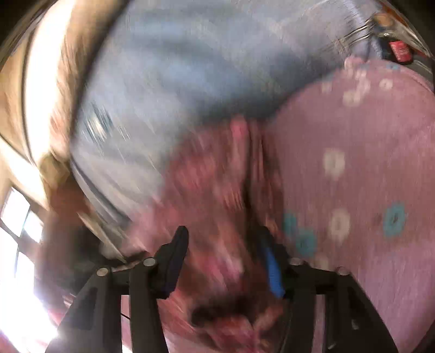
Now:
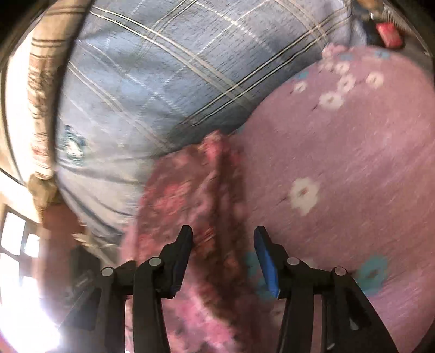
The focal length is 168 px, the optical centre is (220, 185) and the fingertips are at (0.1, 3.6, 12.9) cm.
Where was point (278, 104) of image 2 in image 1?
[309, 99]
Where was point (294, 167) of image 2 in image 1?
[324, 144]
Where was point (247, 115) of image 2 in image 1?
[278, 104]
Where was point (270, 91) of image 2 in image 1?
[300, 87]
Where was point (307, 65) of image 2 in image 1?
[329, 68]
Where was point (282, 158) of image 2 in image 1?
[313, 138]
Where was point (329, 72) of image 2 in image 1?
[350, 77]
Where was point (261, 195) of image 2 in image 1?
[296, 166]
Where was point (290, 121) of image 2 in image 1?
[319, 111]
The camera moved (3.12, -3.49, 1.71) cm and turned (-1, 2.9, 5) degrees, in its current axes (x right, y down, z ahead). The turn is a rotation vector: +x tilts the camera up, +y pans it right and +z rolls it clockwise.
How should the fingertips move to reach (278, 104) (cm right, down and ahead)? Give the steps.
In image 1: (309, 99)
Lens distortion: too large to triangulate
Depth by eye ≈ 16.6 cm
Right of the camera ≈ 6.6 cm
Down from the camera ≈ -9.2 cm
From the fingertips = (right, down, depth) − fingertips = (6.6, -9.2, 16.6) − (0.1, 3.6, 12.9) = (6.5, -12.8, 3.7) cm
Is that point where the fingertips would close? no
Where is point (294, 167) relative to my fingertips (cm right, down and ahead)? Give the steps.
In image 1: (324, 144)
Lens distortion: too large to triangulate
Depth by eye ≈ 12.0 cm
Right of the camera ≈ 5.7 cm
Down from the camera ≈ -1.4 cm
From the fingertips = (right, down, depth) − fingertips = (5.7, -1.4, 12.0) − (0.1, 3.6, 12.9) = (5.6, -5.0, -0.9) cm
Is that point where the fingertips would close? no
